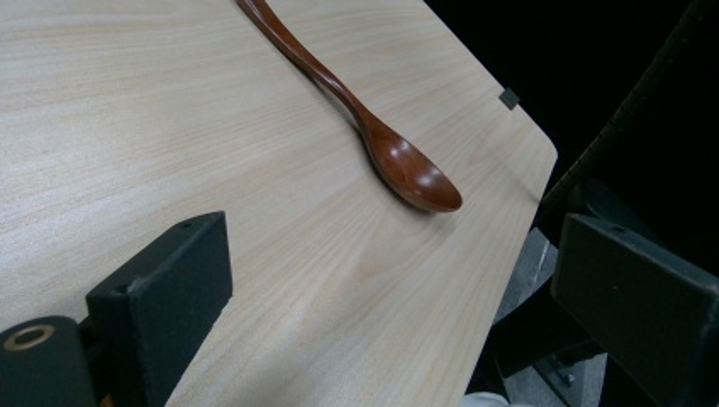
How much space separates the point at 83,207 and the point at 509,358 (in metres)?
0.449

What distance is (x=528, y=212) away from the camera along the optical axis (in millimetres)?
290

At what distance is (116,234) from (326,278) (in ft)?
0.250

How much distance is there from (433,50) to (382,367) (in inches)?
12.54

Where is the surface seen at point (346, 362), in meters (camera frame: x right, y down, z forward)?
(-0.005, 0.059, 0.137)

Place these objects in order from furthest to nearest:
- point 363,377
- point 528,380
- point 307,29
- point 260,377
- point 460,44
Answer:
1. point 528,380
2. point 460,44
3. point 307,29
4. point 363,377
5. point 260,377

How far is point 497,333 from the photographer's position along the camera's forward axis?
43.8 centimetres

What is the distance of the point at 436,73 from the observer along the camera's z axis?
339 mm

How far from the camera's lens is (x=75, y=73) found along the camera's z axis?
0.453 ft

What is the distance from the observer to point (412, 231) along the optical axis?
0.653ft

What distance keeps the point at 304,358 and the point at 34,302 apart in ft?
0.260

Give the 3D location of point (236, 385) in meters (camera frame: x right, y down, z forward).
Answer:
(-0.038, 0.056, 0.113)

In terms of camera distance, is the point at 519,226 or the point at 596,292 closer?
the point at 596,292

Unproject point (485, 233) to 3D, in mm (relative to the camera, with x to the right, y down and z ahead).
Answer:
(82, 19, 239)

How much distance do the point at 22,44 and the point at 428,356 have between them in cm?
19.8

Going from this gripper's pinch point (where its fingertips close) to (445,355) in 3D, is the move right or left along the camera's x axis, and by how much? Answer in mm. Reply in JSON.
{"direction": "right", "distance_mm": 29}

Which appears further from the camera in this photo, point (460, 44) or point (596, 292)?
point (460, 44)

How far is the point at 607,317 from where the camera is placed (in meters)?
0.079

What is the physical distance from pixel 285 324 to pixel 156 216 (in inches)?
2.32

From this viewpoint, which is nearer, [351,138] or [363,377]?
[363,377]

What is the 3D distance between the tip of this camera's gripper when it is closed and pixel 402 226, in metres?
0.084

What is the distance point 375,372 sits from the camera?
14.2cm

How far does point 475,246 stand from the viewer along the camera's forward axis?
224 mm

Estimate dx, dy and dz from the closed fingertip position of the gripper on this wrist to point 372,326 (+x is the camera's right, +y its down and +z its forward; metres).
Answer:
(-0.004, 0.043, 0.038)

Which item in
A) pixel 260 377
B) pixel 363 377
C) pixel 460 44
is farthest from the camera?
pixel 460 44

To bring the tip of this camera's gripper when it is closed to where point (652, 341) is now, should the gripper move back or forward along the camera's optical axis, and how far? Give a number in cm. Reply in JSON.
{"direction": "back", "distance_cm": 4.5}

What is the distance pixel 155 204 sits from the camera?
129mm
